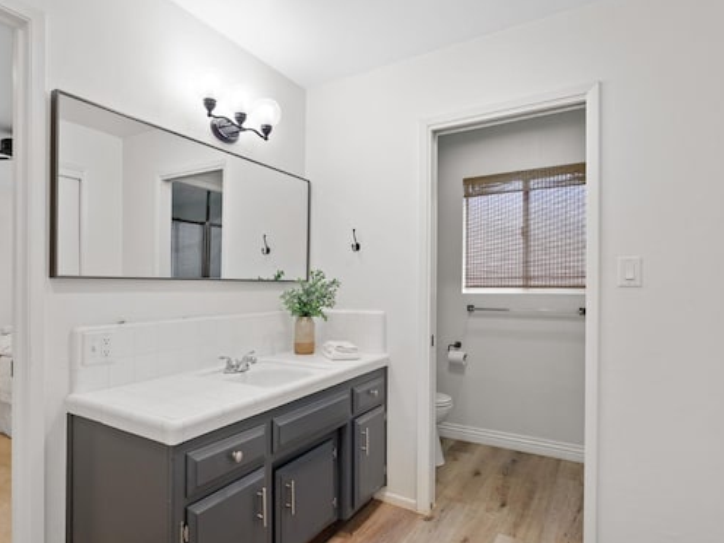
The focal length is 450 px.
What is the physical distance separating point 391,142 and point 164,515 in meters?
2.06

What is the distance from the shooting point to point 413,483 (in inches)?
94.5

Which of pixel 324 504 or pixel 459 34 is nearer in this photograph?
pixel 324 504

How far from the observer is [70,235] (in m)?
1.51

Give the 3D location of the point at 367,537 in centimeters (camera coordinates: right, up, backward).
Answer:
(2, -127, -210)

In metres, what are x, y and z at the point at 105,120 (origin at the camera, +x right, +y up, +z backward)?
(-0.98, 0.57, -1.64)

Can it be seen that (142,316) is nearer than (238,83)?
Yes

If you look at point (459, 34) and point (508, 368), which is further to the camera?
point (508, 368)

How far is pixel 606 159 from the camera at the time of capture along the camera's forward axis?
2039mm

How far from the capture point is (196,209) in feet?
6.64

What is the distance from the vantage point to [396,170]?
2507mm

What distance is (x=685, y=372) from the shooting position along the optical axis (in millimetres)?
1889

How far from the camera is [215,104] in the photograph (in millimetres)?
2089

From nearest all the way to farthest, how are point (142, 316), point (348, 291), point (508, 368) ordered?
point (142, 316) → point (348, 291) → point (508, 368)

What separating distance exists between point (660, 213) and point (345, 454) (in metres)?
1.70

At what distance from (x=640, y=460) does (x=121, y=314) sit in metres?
2.20

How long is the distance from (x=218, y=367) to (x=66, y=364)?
665 millimetres

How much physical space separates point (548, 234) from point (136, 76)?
2.69m

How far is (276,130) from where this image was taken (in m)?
2.58

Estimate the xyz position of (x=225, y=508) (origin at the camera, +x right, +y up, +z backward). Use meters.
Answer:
(-0.44, -0.75, -1.37)

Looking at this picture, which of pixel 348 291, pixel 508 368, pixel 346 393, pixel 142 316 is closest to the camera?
pixel 142 316

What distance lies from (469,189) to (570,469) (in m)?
2.03

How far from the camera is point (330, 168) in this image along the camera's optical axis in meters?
2.71
